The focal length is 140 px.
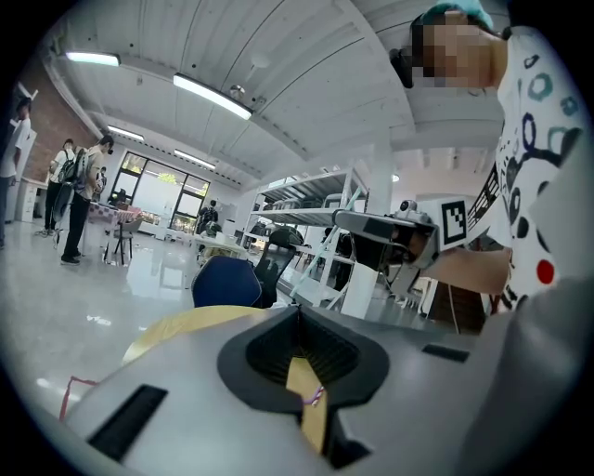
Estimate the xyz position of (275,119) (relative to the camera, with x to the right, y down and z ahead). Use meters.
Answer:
(-0.384, -2.036, 1.975)

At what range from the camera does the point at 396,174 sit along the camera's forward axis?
19.877ft

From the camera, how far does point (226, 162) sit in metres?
3.46

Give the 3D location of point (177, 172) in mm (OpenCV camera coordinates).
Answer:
(-4400, -2405, 3946)

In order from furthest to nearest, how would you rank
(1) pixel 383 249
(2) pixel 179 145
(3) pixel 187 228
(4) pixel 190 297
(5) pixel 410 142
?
(3) pixel 187 228, (2) pixel 179 145, (4) pixel 190 297, (5) pixel 410 142, (1) pixel 383 249

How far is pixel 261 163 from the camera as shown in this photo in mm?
3638

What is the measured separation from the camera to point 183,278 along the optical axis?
2.12 metres

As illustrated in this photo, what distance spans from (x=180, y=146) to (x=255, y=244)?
14.109 ft

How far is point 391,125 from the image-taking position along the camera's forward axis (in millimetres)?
1468

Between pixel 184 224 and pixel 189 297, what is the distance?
4.12m

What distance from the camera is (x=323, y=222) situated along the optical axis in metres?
1.99

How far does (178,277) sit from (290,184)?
2581 millimetres

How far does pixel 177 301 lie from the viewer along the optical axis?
56.75 inches

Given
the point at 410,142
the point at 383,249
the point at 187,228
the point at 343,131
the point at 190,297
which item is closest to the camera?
the point at 383,249

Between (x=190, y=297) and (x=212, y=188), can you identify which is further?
(x=212, y=188)

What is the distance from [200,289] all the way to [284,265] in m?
0.82

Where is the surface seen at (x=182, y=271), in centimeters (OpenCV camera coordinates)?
(-239.4, 69.1, 239.8)

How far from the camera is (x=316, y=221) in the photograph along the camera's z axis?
203.4cm

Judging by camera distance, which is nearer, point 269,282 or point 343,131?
point 269,282

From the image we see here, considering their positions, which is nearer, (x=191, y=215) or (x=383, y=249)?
(x=383, y=249)

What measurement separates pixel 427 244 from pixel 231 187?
6.15m

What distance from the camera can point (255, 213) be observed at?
2.55 meters

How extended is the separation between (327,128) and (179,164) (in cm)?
515.3
